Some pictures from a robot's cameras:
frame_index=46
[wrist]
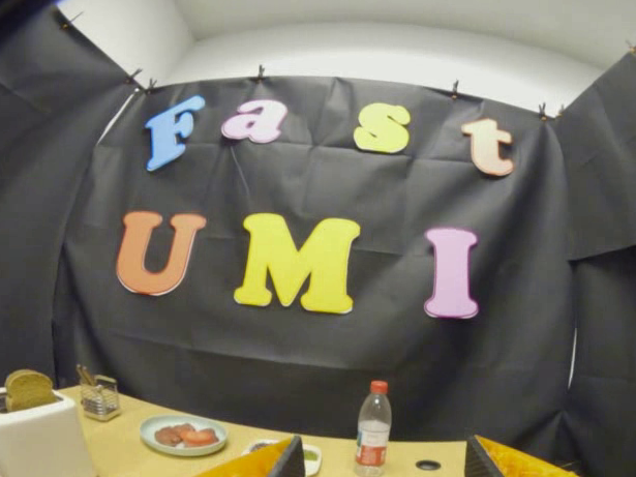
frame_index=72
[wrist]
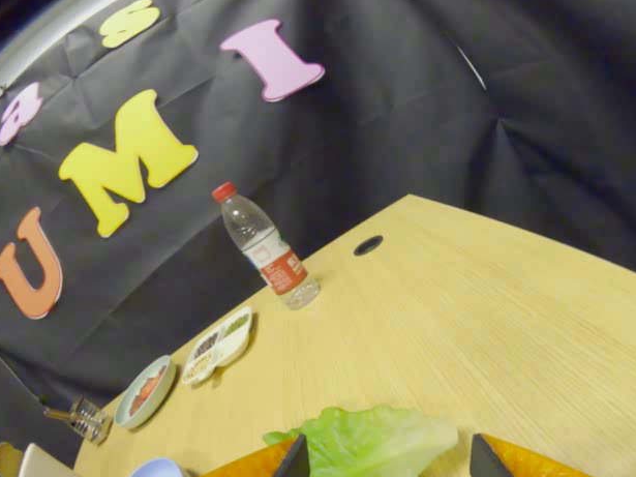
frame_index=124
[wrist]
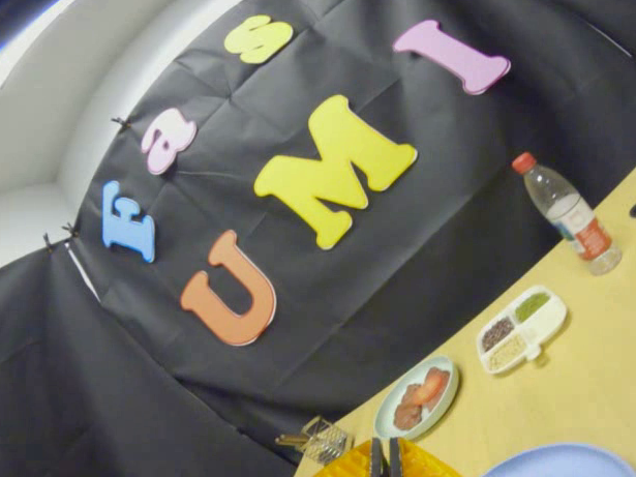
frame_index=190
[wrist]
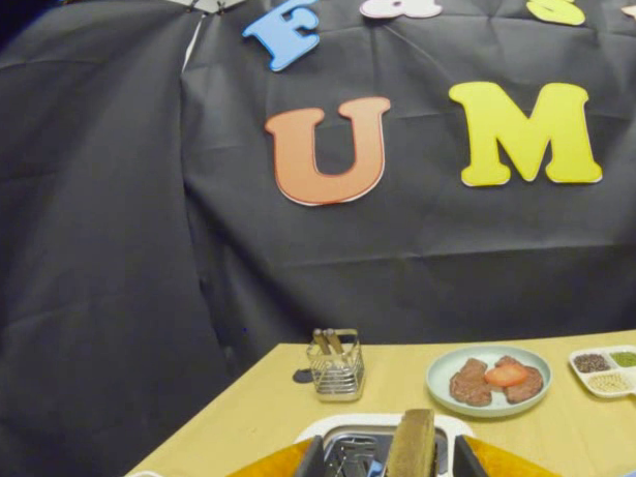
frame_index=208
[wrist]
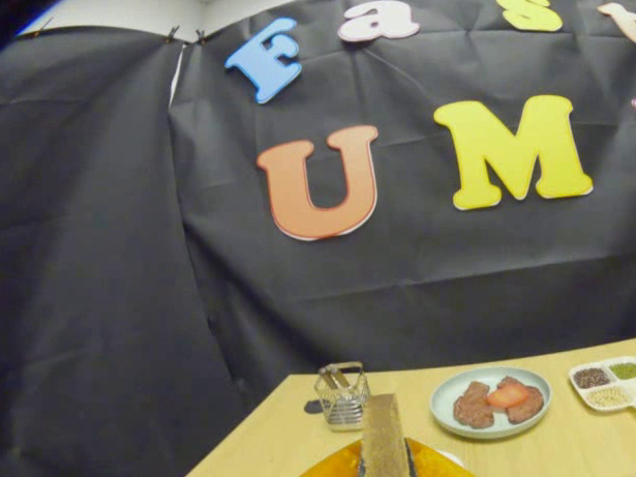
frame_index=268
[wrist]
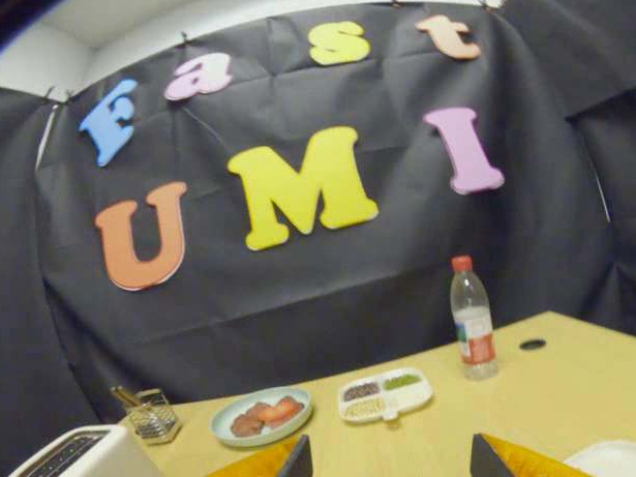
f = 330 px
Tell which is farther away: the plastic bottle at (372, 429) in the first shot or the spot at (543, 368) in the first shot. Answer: the spot at (543, 368) in the first shot
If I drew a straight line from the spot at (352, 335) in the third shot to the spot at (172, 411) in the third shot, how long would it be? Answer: 0.660 m
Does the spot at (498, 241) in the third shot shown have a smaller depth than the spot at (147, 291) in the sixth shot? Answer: yes
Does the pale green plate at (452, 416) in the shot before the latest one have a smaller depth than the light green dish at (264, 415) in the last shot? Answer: yes
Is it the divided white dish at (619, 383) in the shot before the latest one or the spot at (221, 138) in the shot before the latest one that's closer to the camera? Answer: the divided white dish at (619, 383) in the shot before the latest one
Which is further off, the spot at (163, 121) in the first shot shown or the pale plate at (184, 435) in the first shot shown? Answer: the spot at (163, 121) in the first shot shown
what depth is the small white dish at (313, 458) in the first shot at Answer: 0.532 m
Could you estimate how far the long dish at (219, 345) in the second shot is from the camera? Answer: 0.527 m
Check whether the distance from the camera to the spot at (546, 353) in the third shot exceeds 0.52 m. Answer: no
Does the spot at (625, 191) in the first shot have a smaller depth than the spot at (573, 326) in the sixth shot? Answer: no
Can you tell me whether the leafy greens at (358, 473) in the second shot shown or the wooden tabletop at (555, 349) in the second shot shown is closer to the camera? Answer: the leafy greens
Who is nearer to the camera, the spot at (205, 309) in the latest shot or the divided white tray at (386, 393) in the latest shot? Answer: the divided white tray at (386, 393) in the latest shot
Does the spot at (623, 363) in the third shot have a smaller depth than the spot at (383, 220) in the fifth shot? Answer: yes
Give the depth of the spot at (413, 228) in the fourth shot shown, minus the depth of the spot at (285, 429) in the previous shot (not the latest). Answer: 0.240 m
